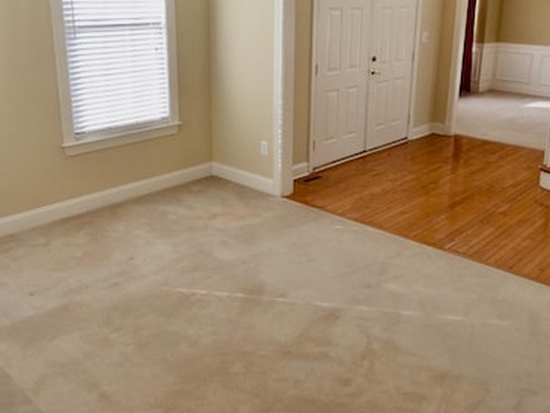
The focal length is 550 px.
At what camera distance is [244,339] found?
291 cm

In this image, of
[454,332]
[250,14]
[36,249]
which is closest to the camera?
[454,332]

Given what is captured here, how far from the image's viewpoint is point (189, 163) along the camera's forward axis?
17.0 ft

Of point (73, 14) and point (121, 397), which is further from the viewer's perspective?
point (73, 14)

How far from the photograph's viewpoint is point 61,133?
419 centimetres

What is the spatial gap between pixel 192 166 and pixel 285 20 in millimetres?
1654

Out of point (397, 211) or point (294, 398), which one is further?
point (397, 211)

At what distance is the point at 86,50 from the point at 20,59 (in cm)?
51

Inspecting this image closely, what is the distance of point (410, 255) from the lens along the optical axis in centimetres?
380

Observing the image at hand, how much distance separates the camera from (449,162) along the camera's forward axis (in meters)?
5.86

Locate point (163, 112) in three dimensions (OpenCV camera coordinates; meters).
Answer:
(-0.98, -0.83, 4.82)

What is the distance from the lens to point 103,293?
3334 mm

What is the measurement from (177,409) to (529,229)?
3.02 meters

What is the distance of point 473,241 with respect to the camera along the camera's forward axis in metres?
4.01

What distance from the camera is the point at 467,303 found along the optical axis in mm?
3233

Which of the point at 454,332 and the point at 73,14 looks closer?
the point at 454,332

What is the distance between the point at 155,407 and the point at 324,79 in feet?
12.0

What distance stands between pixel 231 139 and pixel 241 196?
625 millimetres

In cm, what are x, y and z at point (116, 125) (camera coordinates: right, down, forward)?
(-129, -67, 452)

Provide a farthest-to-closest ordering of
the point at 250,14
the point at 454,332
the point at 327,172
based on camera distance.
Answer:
the point at 327,172, the point at 250,14, the point at 454,332

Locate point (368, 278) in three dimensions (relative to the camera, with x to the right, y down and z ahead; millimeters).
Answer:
(588, 442, 3514)

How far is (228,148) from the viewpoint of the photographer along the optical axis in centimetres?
521

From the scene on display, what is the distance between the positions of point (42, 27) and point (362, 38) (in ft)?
10.2
